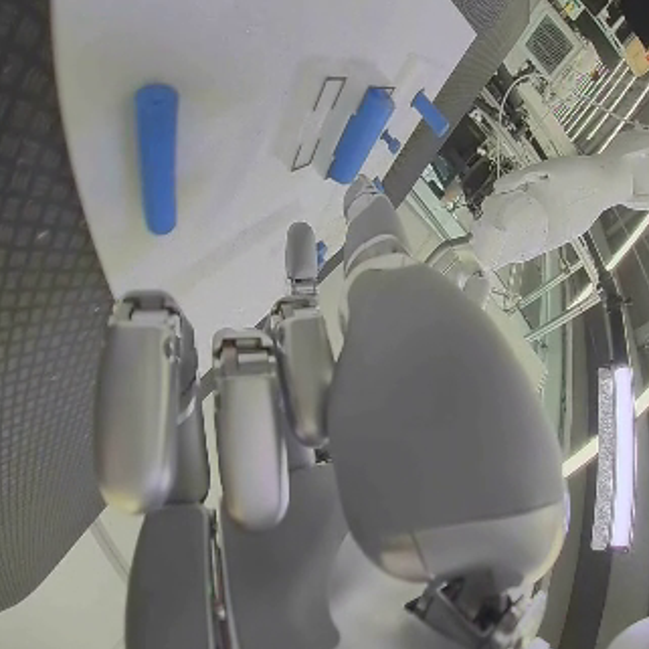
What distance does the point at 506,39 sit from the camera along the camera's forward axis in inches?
11.87

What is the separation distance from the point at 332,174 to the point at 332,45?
0.08m

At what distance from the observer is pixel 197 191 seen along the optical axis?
0.13 m

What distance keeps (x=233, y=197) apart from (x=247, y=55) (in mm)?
74

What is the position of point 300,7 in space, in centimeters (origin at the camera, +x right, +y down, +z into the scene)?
(-1.4, -10.7, 8.4)

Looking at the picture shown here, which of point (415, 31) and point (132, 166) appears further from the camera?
point (415, 31)

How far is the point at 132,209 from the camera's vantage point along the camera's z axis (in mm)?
100

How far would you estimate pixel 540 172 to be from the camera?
11.97 inches

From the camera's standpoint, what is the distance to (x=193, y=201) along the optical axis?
0.421 ft

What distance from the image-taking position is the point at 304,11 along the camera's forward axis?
3.44 inches

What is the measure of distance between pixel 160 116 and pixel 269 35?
0.06 m

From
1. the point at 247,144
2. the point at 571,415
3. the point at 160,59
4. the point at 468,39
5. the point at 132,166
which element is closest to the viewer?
the point at 160,59

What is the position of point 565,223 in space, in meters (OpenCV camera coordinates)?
(0.359, -0.117, 0.294)

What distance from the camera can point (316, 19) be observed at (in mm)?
94

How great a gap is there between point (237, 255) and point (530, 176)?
415mm

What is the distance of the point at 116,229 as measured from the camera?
0.325 ft

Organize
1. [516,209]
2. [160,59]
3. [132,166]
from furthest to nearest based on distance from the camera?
[516,209], [132,166], [160,59]

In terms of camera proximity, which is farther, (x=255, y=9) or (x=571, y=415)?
(x=571, y=415)

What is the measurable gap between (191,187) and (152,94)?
0.06 metres

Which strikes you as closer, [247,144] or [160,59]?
[160,59]

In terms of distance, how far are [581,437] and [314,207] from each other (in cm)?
234.1

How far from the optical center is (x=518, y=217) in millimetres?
311

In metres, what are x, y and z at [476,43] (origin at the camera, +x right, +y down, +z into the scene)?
(0.194, -0.300, 0.245)
